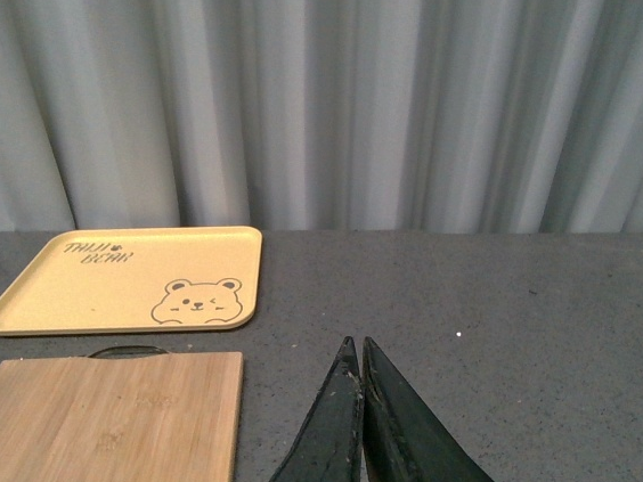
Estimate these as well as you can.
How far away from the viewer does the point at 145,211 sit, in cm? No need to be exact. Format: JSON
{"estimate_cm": 69}

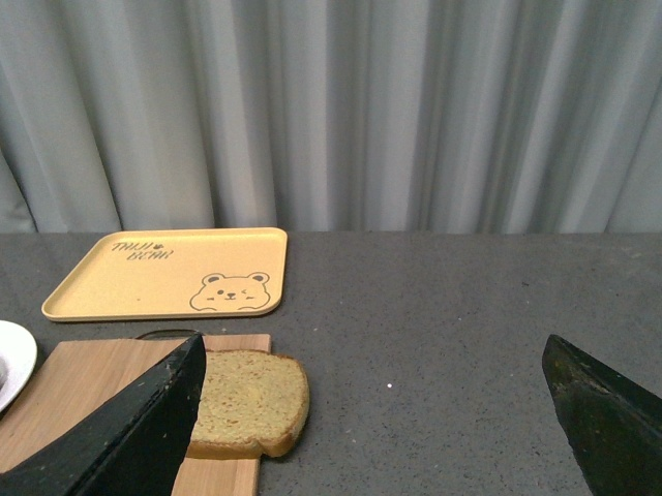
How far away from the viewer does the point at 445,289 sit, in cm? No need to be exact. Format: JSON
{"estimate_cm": 58}

